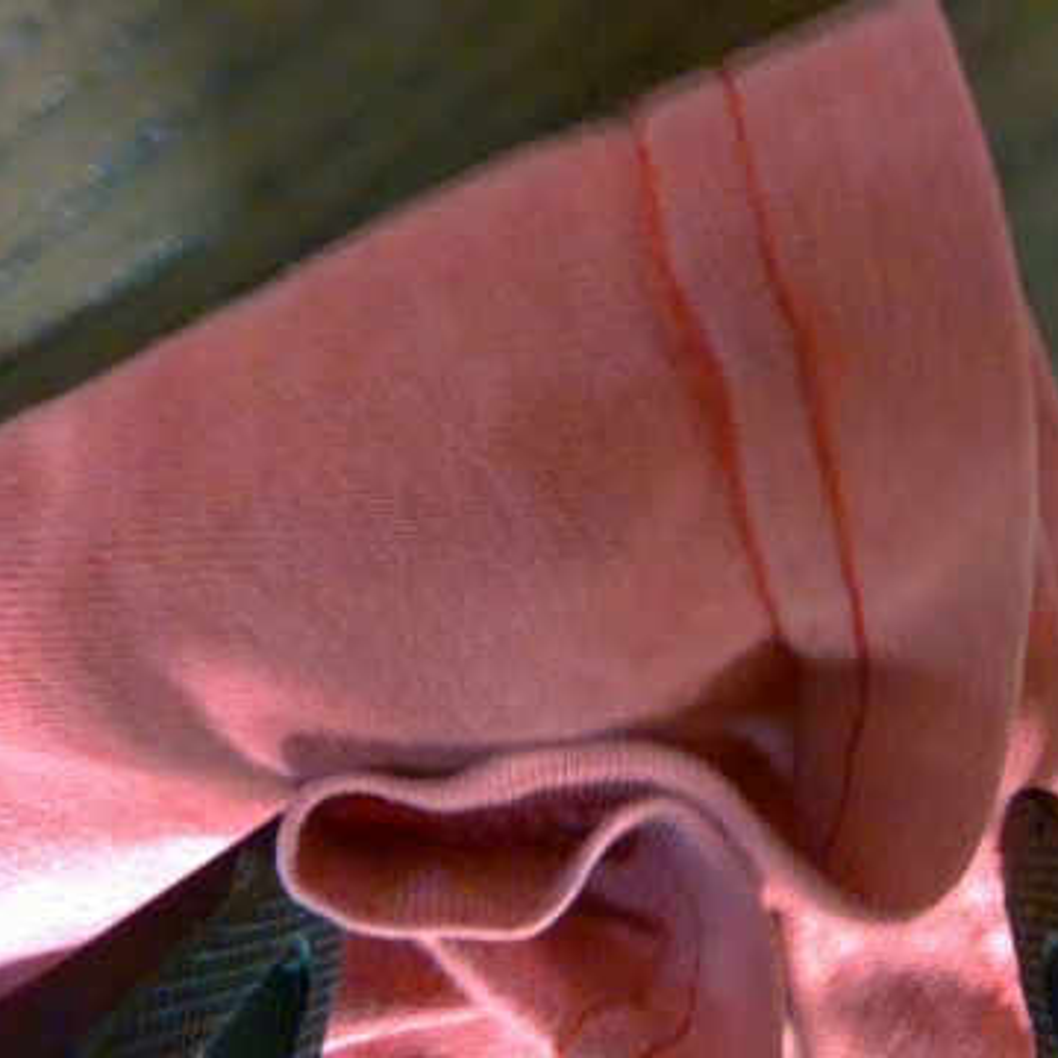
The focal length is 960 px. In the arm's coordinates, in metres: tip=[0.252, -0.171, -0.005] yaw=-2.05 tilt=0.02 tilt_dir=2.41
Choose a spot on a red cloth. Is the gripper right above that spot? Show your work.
Red cloth: at (553, 556)
Where the gripper would land: (665, 863)
Gap right in the picture ≈ -0.009 m
Gap up in the picture ≈ 0.035 m
Picture right, in the arm's axes = (cos(yaw), sin(yaw)) = (cos(-2.05), sin(-2.05)) = (-0.461, -0.887)
Picture up, in the arm's axes = (-sin(yaw), cos(yaw)) = (0.887, -0.461)
Move = gap right × picture right + gap up × picture up = -0.009 × (-0.461, -0.887) + 0.035 × (0.887, -0.461) = (0.035, -0.008) m
New position = tip + move = (0.252, -0.171) + (0.035, -0.008) = (0.287, -0.179) m
Distance to move = √(0.035² + (-0.008)²) = 0.036 m
Lined up (within 0.02 m)? 0.036 ≥ 0.02, so no
